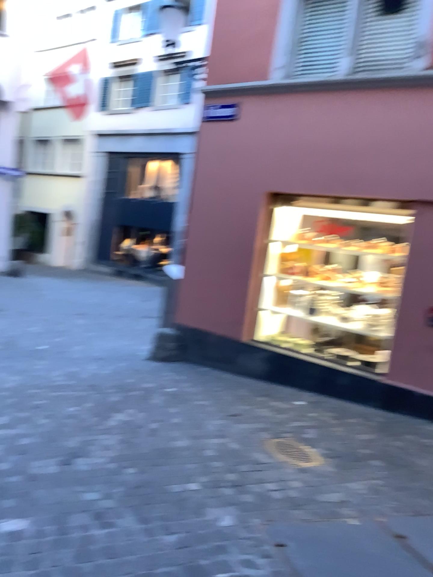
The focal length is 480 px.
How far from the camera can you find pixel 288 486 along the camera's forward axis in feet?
9.67

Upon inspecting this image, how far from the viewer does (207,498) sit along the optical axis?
2695mm

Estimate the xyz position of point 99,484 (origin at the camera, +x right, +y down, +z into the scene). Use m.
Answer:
(-0.65, 1.14, 2.72)

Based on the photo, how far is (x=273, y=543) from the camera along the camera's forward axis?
7.64ft

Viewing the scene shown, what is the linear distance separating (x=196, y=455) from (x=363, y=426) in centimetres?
180

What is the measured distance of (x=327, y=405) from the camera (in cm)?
491

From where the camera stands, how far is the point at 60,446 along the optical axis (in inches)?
127

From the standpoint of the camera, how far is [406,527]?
8.56ft

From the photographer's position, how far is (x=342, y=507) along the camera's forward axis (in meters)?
2.77

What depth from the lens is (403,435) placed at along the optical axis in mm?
4207

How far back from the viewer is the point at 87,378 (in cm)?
495

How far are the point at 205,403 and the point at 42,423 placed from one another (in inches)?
59.7

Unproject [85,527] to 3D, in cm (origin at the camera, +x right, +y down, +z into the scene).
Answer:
(-61, 116, 228)

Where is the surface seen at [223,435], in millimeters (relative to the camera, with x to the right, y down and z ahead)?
(59, 1182, 3742)
